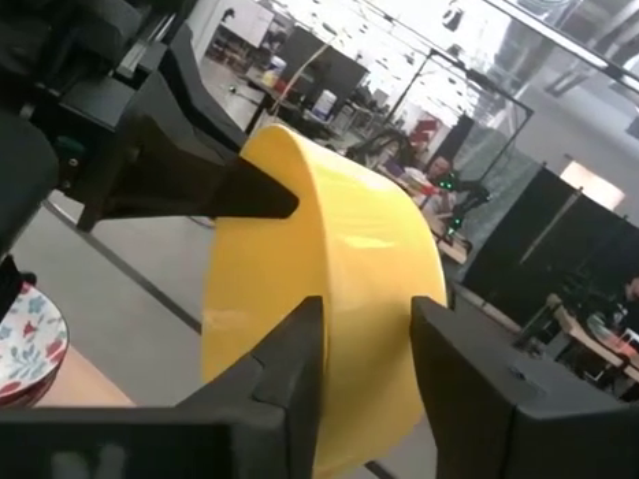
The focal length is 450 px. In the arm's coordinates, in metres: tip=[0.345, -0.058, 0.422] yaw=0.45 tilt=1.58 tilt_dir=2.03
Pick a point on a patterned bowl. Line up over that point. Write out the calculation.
Patterned bowl: pixel (19, 357)
Going straight down, the gripper lands at: (367, 310)
Offset right in the image ≈ -0.119 m
Offset up in the image ≈ 0.175 m (measured in the arm's xy plane; from this camera angle, the point appears below the landing spot)
Image right, in the arm's axes = (cos(yaw), sin(yaw)) = (cos(0.45), sin(0.45)) = (0.900, 0.435)
Image up, in the arm's axes = (-sin(yaw), cos(yaw)) = (-0.435, 0.900)
Move = offset right * image right + offset up * image up = -0.119 * (0.900, 0.435) + 0.175 * (-0.435, 0.900) = (-0.183, 0.106) m
Target = tip + move = (0.345, -0.058) + (-0.183, 0.106) = (0.162, 0.048) m
Distance to move = sqrt((-0.183)^2 + 0.106^2) = 0.211 m
Already lined up (within 0.02 m)? 0.211 >= 0.02, so no
